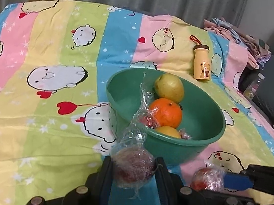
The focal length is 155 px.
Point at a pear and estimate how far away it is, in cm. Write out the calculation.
Position in the image: (169, 86)
Edge pixels: (155, 81), (184, 92)
Span in pixels = sqrt((184 - 155)^2 + (92 - 81)^2) = 31 px
True span: about 6.1 cm
Depth = focal length * true span / span in pixels = 155 * 6.1 / 31 = 30.5 cm
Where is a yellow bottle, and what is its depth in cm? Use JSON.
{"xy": [202, 63], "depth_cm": 50.4}
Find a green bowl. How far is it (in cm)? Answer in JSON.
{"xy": [186, 151], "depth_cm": 18.1}
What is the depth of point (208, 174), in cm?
11.9
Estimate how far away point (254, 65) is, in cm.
56.6
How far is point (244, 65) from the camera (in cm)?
59.7
